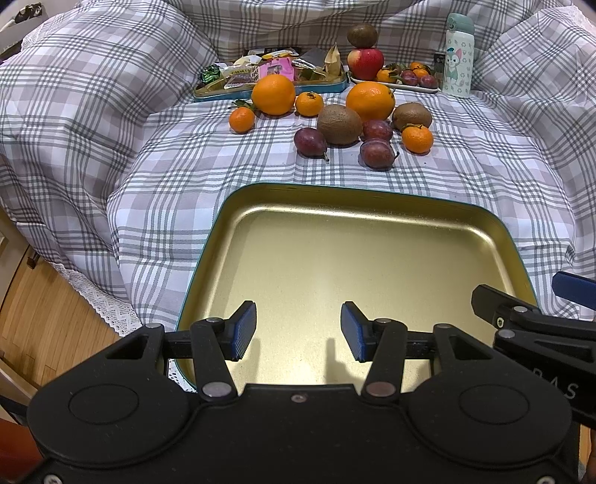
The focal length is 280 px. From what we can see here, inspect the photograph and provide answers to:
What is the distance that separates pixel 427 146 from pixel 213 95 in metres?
0.393

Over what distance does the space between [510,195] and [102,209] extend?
0.577 m

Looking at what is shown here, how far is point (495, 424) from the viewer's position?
0.039 meters

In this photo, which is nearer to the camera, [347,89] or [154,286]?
[154,286]

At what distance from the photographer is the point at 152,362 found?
0.066 meters

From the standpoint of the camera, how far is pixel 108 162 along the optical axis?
14.22 inches

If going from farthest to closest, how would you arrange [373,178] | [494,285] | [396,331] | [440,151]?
[440,151]
[373,178]
[494,285]
[396,331]

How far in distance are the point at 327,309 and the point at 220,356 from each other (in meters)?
0.169

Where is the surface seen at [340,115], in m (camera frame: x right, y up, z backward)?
(0.051, 0.160, -0.320)

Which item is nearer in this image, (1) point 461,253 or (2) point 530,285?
(2) point 530,285

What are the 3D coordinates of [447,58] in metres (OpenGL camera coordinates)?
(0.308, 0.385, -0.423)

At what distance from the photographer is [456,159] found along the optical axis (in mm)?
327

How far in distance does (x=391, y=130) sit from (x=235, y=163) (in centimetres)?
20.9

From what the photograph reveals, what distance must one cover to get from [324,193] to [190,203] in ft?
0.511

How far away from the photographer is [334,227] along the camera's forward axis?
0.287 m

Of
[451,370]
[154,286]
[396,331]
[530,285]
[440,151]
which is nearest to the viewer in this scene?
[451,370]

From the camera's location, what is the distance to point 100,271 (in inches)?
15.17

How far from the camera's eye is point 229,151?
1.198 feet

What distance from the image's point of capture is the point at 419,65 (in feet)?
1.591

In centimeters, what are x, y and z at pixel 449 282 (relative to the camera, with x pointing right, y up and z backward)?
(14.7, -4.0, -24.5)

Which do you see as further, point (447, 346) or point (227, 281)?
point (227, 281)

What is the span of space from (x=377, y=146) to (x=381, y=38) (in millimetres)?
412

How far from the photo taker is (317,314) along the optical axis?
0.764 feet
